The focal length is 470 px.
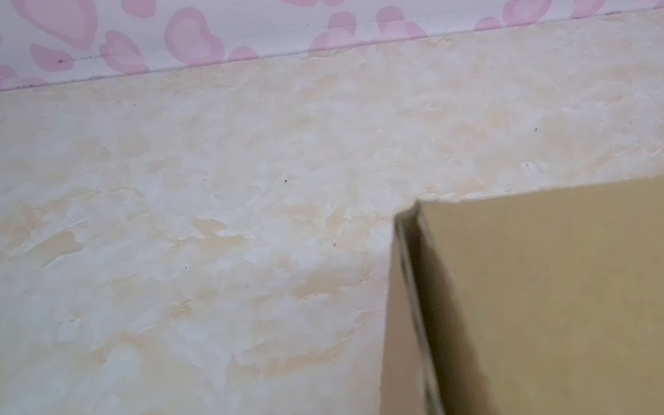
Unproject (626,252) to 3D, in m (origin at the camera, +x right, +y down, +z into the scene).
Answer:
(0.045, 0.006, 0.065)

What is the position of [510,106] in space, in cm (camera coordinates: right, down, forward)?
(17.0, -8.8, 44.0)

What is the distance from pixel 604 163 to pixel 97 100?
48.6 centimetres

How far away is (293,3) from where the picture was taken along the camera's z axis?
1.812 feet

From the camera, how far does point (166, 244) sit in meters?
0.39

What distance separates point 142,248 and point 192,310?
7.6 centimetres

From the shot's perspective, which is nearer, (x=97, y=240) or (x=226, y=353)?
(x=226, y=353)

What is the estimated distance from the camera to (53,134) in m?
0.51

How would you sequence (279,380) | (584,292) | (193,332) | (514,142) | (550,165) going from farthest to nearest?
(514,142)
(550,165)
(193,332)
(279,380)
(584,292)

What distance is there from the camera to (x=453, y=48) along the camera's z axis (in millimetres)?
517

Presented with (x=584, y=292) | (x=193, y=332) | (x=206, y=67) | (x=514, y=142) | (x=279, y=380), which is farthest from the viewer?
(x=206, y=67)

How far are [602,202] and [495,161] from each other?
33.8 centimetres

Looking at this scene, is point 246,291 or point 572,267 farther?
point 246,291

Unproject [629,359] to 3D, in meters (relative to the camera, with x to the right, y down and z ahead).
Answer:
(0.038, 0.018, 0.053)

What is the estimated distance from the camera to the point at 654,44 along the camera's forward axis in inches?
18.67

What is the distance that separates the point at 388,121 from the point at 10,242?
1.035ft

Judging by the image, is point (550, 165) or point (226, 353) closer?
point (226, 353)

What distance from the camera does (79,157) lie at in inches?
18.88

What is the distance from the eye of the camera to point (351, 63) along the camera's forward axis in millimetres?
523

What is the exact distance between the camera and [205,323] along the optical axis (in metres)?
0.34

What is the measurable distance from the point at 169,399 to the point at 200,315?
56mm

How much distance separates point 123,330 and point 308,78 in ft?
0.94

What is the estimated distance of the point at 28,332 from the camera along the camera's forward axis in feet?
1.17
